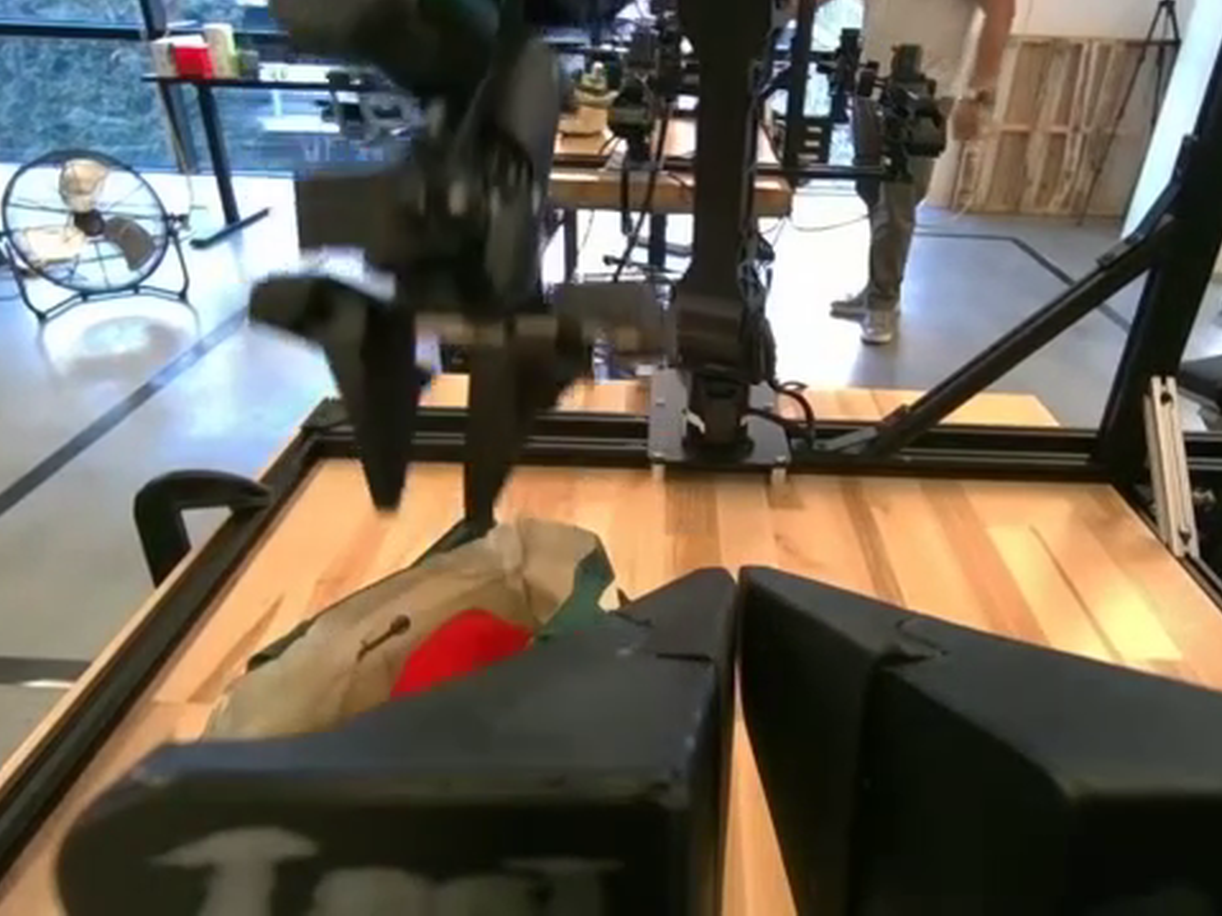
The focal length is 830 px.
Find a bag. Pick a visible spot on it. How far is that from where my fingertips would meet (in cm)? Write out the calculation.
Where the fingertips would meet: at (737, 609), depth: about 11.0 cm
Bag: at (529, 572), depth: about 43.0 cm
Forward = object depth - fingertip depth = 43.0 - 11.0 = 32.0 cm
Right of the fingertips: about -7.8 cm
Down from the fingertips: about 3.7 cm
Total distance = sqrt(forward^2 + right^2 + down^2) = sqrt(32.0^2 + (-7.8)^2 + 3.7^2) = 33.1 cm
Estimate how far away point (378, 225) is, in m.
0.276
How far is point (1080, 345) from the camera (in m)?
3.249
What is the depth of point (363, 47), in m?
0.272
